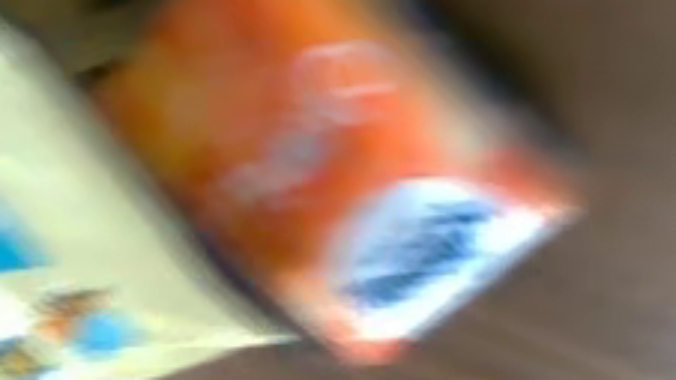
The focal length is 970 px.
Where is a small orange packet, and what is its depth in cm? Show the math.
Location: (351, 169)
Opposite edges: (210, 238), (430, 40)
Span in pixels = √((430 − 210)² + (238 − 40)²) = 296 px
Physical span ≈ 5.5 cm
Distance from the camera = focal length × physical span / span in pixels = 970 × 5.5 / 296 = 18.0 cm
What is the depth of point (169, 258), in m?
0.177
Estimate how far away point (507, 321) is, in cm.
20.4
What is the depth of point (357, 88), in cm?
16.3
